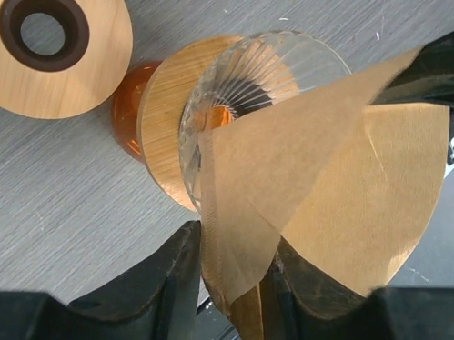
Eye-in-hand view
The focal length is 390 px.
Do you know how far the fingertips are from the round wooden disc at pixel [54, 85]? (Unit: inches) 7.6
